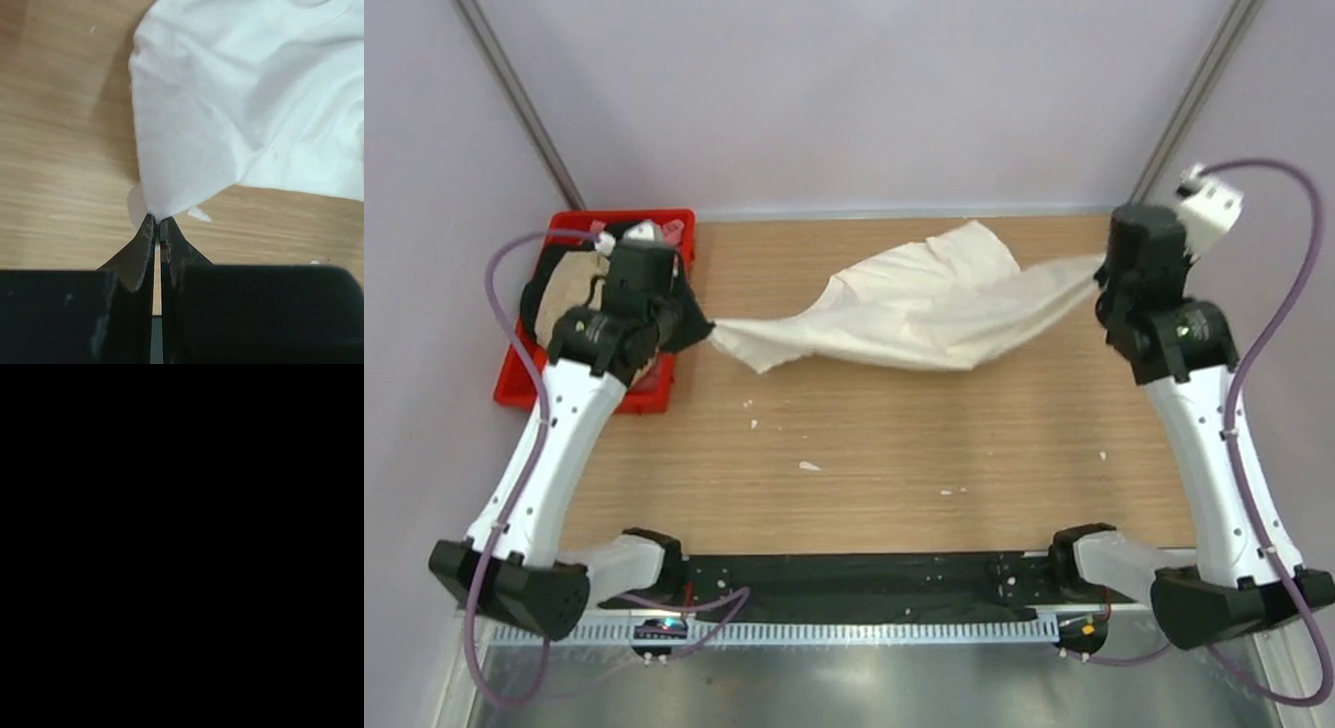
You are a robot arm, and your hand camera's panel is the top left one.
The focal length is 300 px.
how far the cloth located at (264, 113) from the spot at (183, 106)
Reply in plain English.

About 8.1 cm.

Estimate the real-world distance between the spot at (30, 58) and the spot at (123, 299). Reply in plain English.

Estimated: 26.5 cm.

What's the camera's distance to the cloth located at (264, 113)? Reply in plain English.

29.3 cm from the camera.

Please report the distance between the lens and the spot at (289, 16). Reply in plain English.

Estimated at 28.9 cm.

